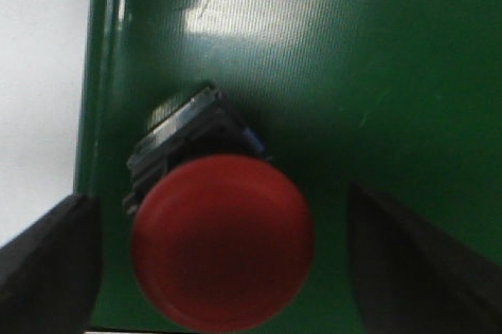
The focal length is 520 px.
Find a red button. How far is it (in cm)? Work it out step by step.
Location: (223, 248)
Endpoints: (132, 244), (312, 244)
Size in pixels = 312 - 132 = 180 px
Actual size: about 4.3 cm
Distance = focal length * actual size / size in pixels = 520 * 4.3 / 180 = 12.4 cm
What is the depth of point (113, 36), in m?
0.17
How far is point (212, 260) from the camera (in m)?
0.12
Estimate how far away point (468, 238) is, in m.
0.20
